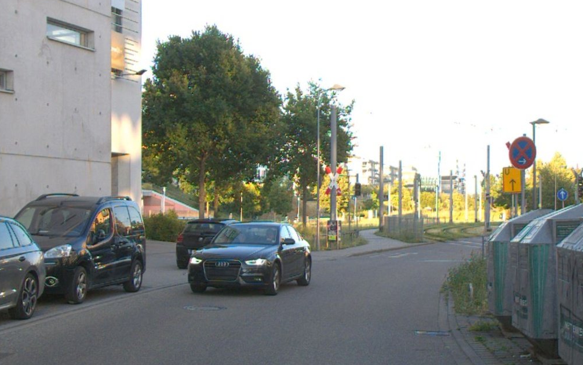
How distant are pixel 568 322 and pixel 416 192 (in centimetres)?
4847

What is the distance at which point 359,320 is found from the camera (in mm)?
14342

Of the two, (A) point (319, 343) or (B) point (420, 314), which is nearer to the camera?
(A) point (319, 343)

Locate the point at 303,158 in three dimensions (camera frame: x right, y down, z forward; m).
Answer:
(0.83, -1.50, 62.65)

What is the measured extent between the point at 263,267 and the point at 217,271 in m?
0.92

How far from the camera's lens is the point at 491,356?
1047 cm

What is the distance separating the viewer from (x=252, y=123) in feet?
167

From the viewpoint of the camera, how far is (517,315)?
36.2ft

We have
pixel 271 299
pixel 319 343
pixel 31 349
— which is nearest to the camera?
pixel 31 349

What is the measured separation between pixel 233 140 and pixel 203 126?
2.17 meters

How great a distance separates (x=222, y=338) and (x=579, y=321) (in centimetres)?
527

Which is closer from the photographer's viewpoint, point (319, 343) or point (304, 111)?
point (319, 343)

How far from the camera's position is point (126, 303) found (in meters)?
16.1

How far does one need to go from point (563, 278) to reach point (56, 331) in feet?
22.2

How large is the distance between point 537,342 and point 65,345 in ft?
18.1

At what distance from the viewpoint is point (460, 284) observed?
1906 centimetres

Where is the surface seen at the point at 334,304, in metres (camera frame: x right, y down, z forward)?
(0.76, 2.07, 16.63)

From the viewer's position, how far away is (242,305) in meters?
16.1

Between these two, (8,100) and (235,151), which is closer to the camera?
(8,100)

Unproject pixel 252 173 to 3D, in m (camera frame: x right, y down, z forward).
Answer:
(-2.17, -0.50, 52.35)

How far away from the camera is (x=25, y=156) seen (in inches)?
931

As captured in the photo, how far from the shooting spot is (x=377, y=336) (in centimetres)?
1227

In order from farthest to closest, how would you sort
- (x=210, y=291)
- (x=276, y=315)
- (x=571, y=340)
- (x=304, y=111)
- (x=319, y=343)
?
(x=304, y=111), (x=210, y=291), (x=276, y=315), (x=319, y=343), (x=571, y=340)
